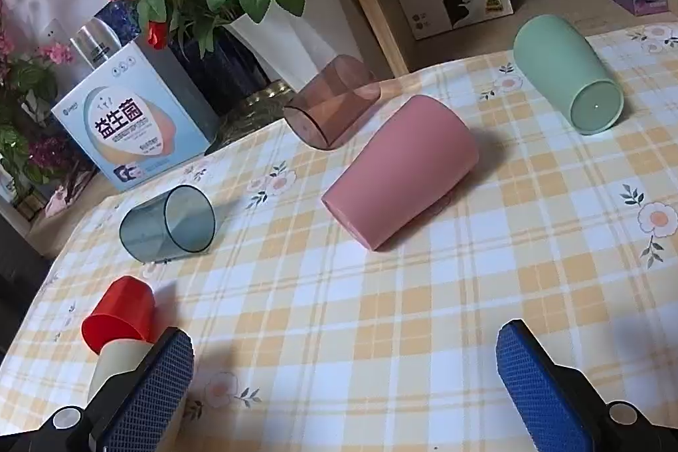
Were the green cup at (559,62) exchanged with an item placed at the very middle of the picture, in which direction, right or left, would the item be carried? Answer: right
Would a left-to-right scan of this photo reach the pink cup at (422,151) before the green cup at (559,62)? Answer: yes
